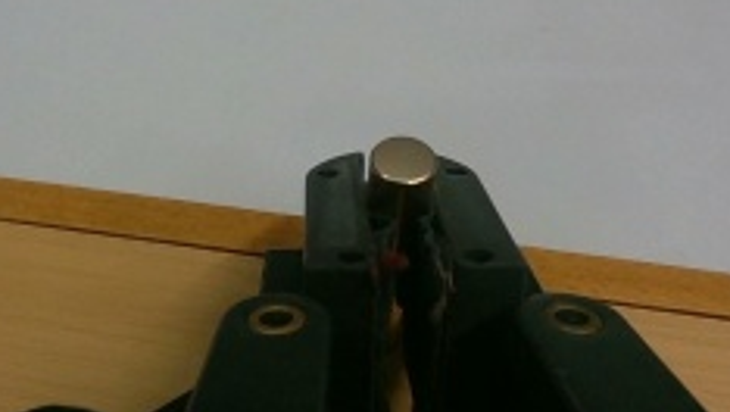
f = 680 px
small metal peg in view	yes
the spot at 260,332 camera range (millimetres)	67
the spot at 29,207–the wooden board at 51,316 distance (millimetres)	22
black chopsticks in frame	no
